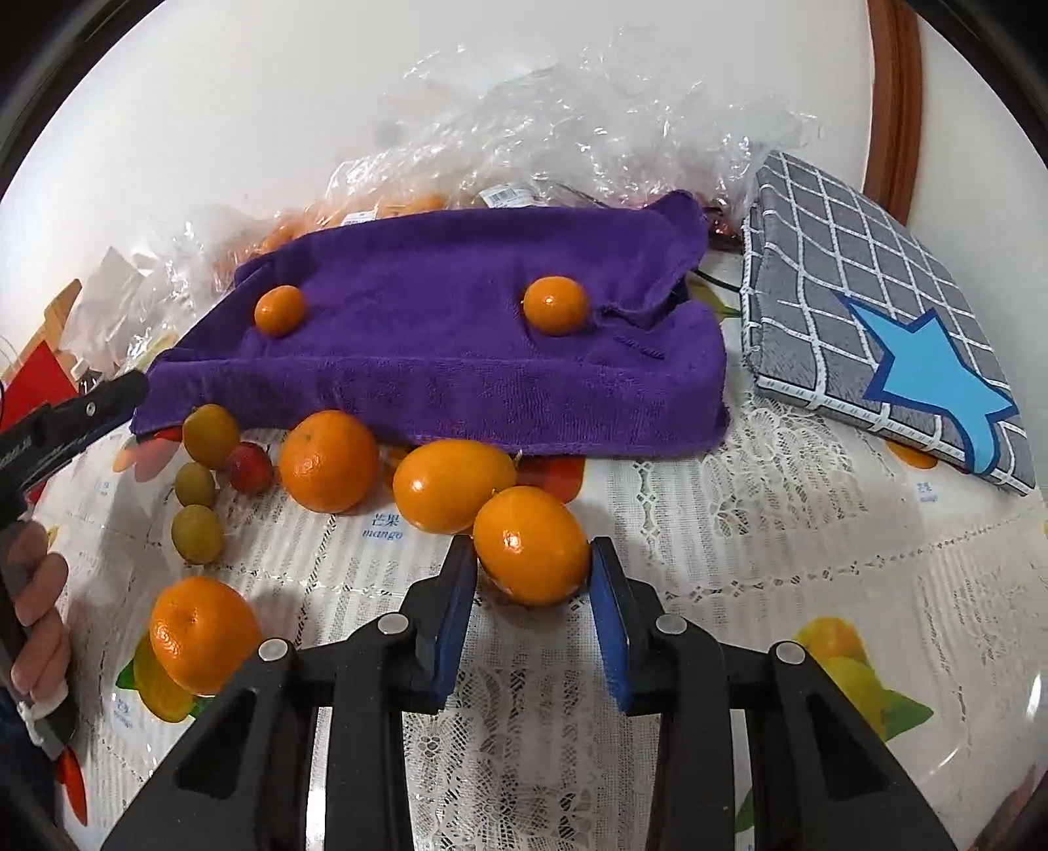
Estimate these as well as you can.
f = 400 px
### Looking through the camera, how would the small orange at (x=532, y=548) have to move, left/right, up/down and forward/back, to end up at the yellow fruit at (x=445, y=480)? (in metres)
Left: 0.028 m; up: 0.016 m; forward: 0.023 m.

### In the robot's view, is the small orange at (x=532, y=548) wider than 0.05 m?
Nope.

